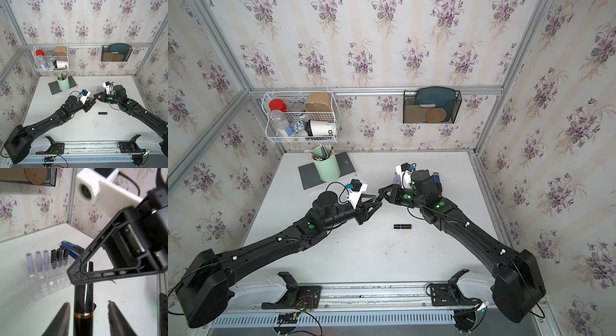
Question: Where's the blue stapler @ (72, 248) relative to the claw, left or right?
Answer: Left

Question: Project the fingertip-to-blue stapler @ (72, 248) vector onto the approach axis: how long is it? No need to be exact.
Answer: 0.37 m

